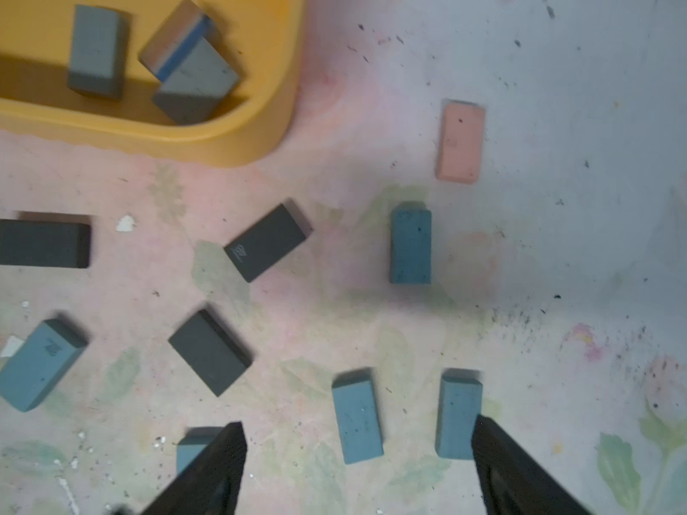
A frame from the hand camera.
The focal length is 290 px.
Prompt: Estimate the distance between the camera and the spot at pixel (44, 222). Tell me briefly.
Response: Estimated at 17.5 centimetres.

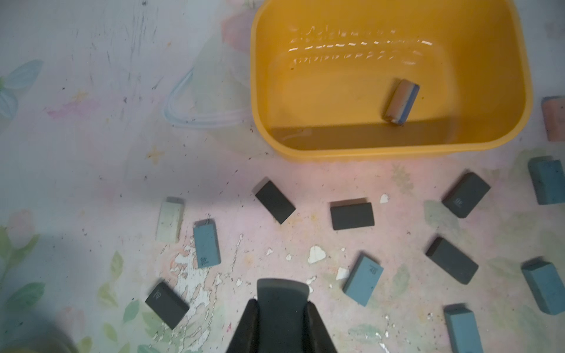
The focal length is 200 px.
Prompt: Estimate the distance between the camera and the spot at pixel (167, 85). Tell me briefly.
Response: Estimated at 25.9 centimetres.

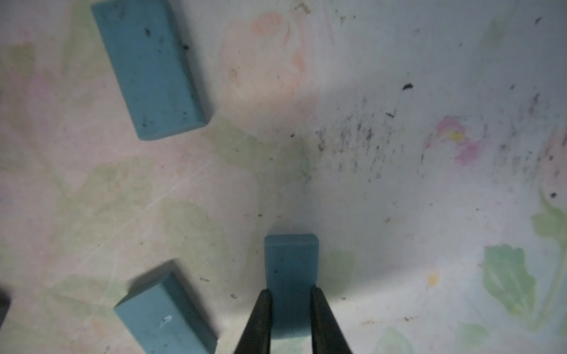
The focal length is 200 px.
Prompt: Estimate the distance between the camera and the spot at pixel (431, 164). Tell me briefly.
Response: Estimated at 9.8 centimetres.

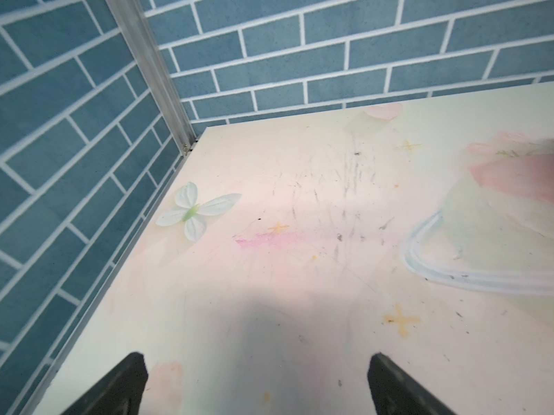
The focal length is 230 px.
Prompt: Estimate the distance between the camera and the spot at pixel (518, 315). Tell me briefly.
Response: Estimated at 17.3 centimetres.

